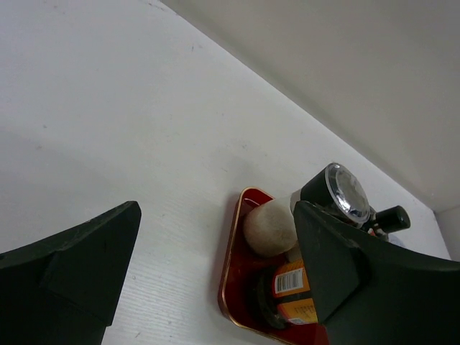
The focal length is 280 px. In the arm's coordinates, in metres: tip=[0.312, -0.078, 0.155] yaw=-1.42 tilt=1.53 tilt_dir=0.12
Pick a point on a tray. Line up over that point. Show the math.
Tray: pixel (241, 264)
Where the gripper would land: (123, 275)
Offset right in the image ≈ 0.128 m
Offset up in the image ≈ 0.034 m
Image right, in the arm's axes = (cos(yaw), sin(yaw)) = (cos(-1.42), sin(-1.42)) = (0.150, -0.989)
Image up, in the arm's axes = (-sin(yaw), cos(yaw)) = (0.989, 0.150)
Move = offset right × image right + offset up × image up = 0.128 × (0.150, -0.989) + 0.034 × (0.989, 0.150) = (0.053, -0.121) m
Goal = tip + move = (0.312, -0.078) + (0.053, -0.121) = (0.365, -0.199) m
Length of the move = √(0.053² + (-0.121)²) = 0.132 m
Lined up already (within 0.02 m)? 0.132 ≥ 0.02, so no
